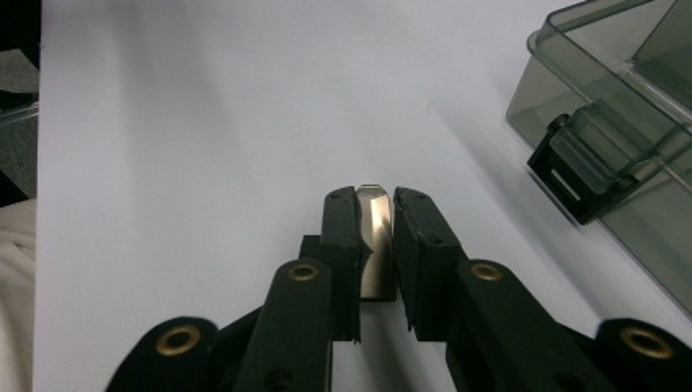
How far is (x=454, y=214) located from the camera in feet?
0.385

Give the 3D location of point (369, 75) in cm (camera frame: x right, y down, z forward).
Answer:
(1.1, -5.2, 15.4)

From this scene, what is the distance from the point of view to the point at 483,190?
0.122 m

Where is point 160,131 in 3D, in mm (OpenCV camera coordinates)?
(-75, -26, 143)

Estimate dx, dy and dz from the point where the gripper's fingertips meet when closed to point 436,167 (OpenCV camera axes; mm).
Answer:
(24, -17, 15)

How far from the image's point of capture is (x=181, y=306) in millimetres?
106

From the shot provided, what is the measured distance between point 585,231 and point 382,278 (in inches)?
2.77

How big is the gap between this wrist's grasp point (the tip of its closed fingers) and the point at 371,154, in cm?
2.9

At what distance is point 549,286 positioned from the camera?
10.4cm

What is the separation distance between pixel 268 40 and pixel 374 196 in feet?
0.358

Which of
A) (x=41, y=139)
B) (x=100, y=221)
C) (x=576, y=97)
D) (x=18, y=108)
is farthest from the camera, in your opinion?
(x=18, y=108)

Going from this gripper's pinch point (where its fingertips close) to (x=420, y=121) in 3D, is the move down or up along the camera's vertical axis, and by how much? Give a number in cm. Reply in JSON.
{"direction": "up", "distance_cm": 3.5}

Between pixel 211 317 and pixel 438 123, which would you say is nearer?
pixel 211 317

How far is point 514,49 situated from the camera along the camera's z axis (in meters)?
0.158

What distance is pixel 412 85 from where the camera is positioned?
14.9cm

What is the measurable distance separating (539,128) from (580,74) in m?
0.027

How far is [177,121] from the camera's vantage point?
0.146 meters

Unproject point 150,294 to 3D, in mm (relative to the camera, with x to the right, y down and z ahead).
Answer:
(-60, 31, 108)

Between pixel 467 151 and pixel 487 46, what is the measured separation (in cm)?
6.2

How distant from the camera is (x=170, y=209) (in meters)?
0.124

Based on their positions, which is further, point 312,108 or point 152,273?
point 312,108

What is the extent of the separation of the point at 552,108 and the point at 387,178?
0.185ft

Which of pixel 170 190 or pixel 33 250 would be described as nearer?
pixel 170 190

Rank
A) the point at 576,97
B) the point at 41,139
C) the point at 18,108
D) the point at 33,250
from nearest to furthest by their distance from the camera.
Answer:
the point at 576,97 → the point at 41,139 → the point at 33,250 → the point at 18,108

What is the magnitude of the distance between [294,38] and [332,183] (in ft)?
0.281

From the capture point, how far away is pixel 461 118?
13.9cm

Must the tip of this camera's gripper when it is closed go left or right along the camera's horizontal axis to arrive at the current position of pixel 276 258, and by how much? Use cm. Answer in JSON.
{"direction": "left", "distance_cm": 3.1}
